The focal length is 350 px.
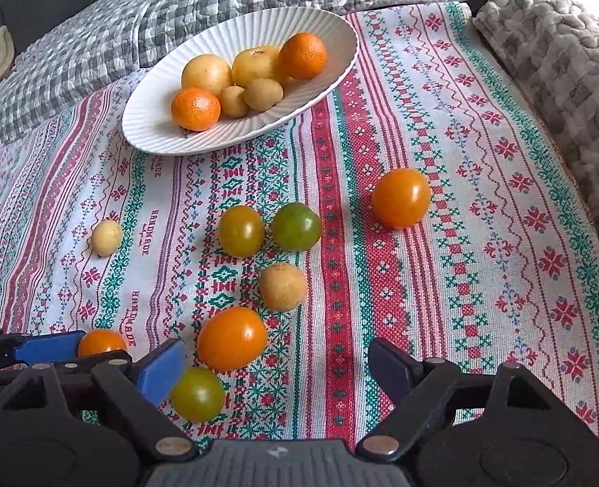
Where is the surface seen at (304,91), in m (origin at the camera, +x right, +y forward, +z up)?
(0.005, 0.246, 0.114)

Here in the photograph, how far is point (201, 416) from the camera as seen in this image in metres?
0.156

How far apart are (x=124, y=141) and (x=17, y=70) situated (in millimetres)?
800

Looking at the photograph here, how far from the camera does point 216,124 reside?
269 mm

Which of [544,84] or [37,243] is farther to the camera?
[37,243]

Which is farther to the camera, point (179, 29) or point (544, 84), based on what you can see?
point (179, 29)

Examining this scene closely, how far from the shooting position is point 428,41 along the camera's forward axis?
10.89 inches

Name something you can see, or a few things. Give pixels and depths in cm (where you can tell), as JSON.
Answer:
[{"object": "bigger orange tomato", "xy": [232, 338], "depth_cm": 16.4}, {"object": "green tomato", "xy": [198, 393], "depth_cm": 15.6}, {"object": "knitted blanket", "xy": [586, 97]}, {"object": "yellow-green tomato", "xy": [240, 230], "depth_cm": 20.1}]

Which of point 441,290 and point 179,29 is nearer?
point 441,290

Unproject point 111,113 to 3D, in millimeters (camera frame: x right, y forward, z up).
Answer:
(-219, 354, 158)

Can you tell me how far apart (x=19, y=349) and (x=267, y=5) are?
40.2cm

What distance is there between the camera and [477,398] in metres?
0.078

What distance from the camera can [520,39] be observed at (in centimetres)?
22.5

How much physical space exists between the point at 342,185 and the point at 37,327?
0.263 meters

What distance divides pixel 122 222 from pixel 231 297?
131 millimetres

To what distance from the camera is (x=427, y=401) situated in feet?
0.236

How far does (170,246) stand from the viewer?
9.25 inches

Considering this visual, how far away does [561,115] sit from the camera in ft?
0.654
